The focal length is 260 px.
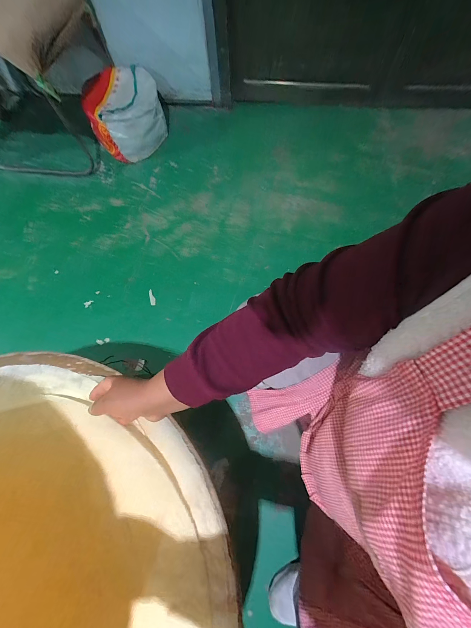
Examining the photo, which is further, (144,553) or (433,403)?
(144,553)

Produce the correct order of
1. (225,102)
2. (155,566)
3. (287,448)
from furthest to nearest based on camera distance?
(225,102), (287,448), (155,566)

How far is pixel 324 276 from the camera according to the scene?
0.930 ft

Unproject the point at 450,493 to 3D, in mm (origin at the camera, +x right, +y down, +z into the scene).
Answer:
(143, 120, 172)

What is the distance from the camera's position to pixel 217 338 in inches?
12.77

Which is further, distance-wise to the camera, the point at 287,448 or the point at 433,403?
the point at 287,448

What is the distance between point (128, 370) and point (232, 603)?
1.963 feet

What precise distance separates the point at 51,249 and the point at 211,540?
3.624 feet

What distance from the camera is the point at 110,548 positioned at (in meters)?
0.366

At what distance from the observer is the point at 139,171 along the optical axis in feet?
3.638

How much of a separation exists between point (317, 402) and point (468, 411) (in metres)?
0.251

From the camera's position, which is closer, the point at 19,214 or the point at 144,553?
the point at 144,553

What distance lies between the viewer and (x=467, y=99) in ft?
3.303

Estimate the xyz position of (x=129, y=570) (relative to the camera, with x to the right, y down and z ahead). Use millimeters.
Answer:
(-148, 357, 355)

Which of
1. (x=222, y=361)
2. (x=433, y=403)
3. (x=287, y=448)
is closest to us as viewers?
(x=433, y=403)

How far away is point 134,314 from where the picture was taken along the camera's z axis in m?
0.876

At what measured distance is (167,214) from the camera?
1.026 m

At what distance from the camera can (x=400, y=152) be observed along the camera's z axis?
109.3 centimetres

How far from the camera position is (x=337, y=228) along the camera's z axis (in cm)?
94.1

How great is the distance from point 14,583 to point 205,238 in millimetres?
932

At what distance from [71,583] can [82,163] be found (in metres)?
1.411

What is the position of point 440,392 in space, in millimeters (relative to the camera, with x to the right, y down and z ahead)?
(142, 55, 178)

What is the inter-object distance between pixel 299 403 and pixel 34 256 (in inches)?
44.50
